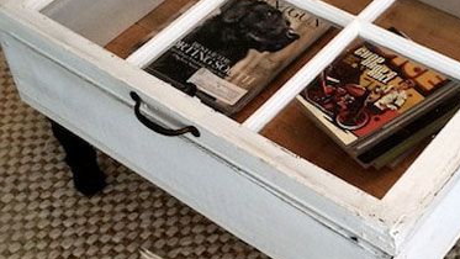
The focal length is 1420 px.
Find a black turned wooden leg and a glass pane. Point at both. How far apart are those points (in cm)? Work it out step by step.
Black turned wooden leg: at (80, 160), depth ≈ 291.9 cm
Glass pane: at (368, 116), depth ≈ 251.4 cm
Offset across the image ≈ 57.9 cm
Depth offset = 291.9 - 251.4 = 40.5 cm
Straight-line distance = sqrt(offset across the image^2 + depth offset^2) = sqrt(57.9^2 + 40.5^2) = 70.7 cm
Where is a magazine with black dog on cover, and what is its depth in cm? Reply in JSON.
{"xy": [238, 48], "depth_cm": 263.7}
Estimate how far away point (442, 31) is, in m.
2.636
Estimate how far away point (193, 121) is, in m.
2.411
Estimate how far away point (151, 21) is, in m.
2.708
